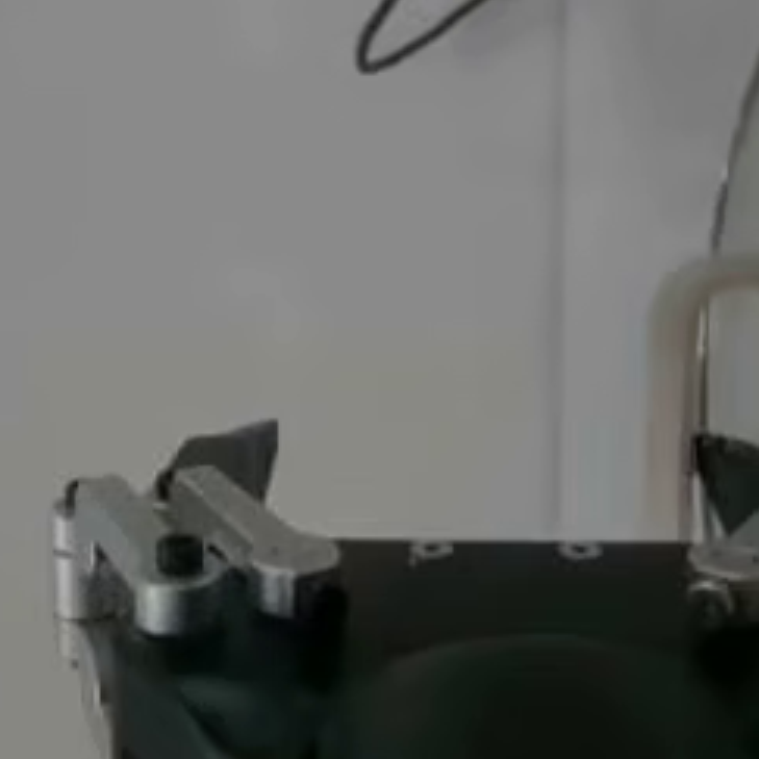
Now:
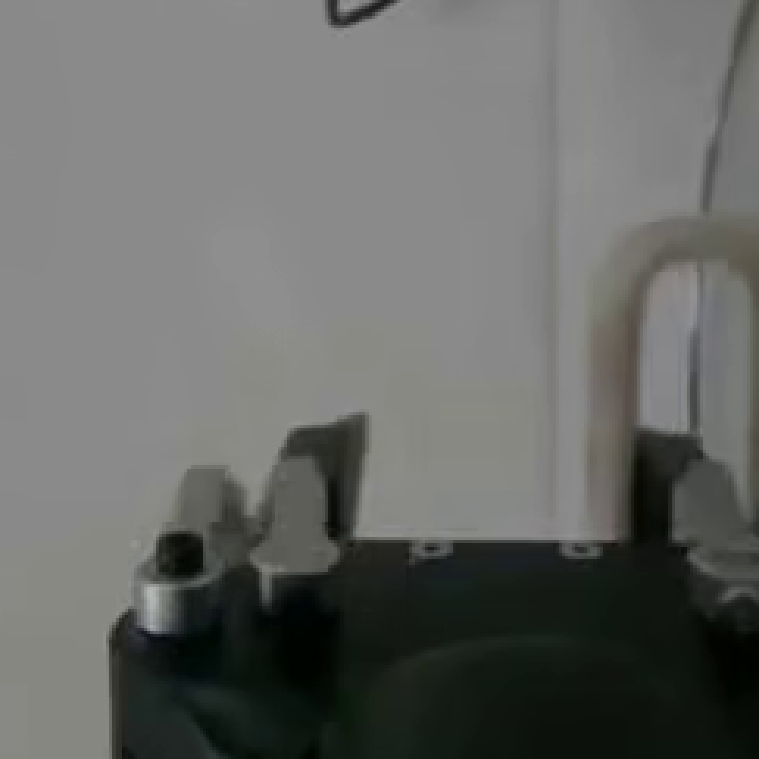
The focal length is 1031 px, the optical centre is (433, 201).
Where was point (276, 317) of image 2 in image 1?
[305, 349]
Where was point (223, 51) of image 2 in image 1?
[256, 99]
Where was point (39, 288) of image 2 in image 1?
[81, 323]
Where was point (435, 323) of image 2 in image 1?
[455, 355]
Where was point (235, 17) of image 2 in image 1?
[267, 67]
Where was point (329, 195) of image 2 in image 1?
[355, 234]
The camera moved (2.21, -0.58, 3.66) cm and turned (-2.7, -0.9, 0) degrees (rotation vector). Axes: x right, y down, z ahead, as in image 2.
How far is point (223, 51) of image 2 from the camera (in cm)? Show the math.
In image 1: (256, 99)
Lens distortion: small
With the camera's turn undone = (256, 99) rotated by (2.7, 0.9, 0) degrees = (272, 50)
Shift in x = 272 - 223 = 49 px
Pixels from centre = 272 - 433 = -161 px
Depth = (focal length * move right - pixels from centre * move ahead) / shift = (1031 * 2.21 - (-161) * 3.66) / 49 = (2278.51 - (-589.26)) / 49 = 2867.77 / 49 = 58.5 cm
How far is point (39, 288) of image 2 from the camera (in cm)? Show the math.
In image 1: (81, 323)
Lens distortion: small
With the camera's turn undone = (81, 323) rotated by (2.7, 0.9, 0) degrees = (101, 273)
Shift in x = 101 - 39 = 62 px
Pixels from centre = 101 - 433 = -332 px
Depth = (focal length * move right - pixels from centre * move ahead) / shift = (1031 * 2.21 - (-332) * 3.66) / 62 = (2278.51 - (-1215.12)) / 62 = 3493.63 / 62 = 56.3 cm
